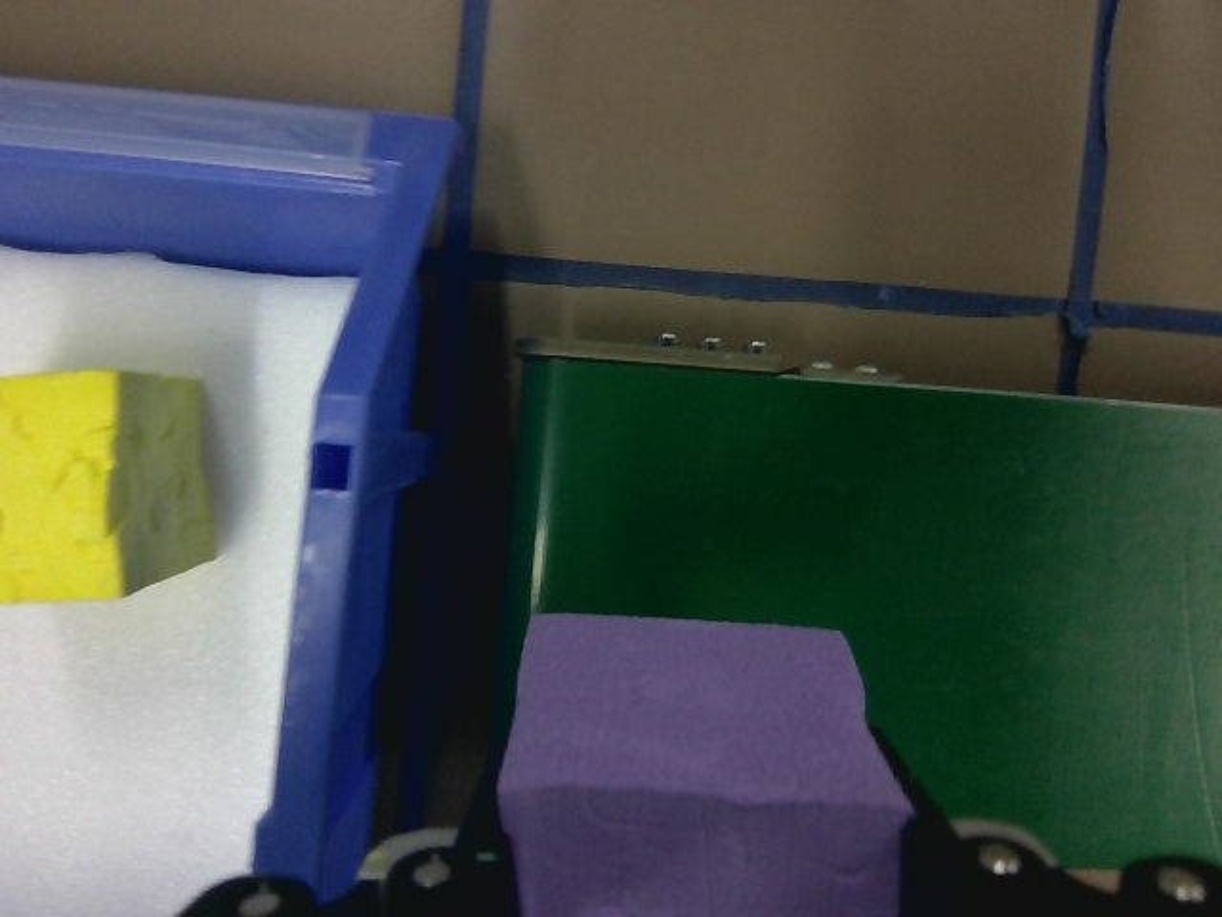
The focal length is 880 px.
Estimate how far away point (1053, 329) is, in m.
0.367
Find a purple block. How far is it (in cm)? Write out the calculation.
Position in the image: (659, 812)
Opposite edges: (505, 765), (886, 765)
Size in the image = 886 - 505 = 381 px
Real size ≈ 5.7 cm
Depth = focal length · real size / size in the image = 880 · 5.7 / 381 = 13.2 cm
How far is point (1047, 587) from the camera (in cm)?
29.6
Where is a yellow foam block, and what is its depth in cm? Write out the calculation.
Position in the image: (104, 491)
Opposite edges: (107, 371), (107, 598)
Size in the image = 598 - 371 = 227 px
Real size ≈ 6.5 cm
Depth = focal length · real size / size in the image = 880 · 6.5 / 227 = 25.2 cm
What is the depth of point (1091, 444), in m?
0.294
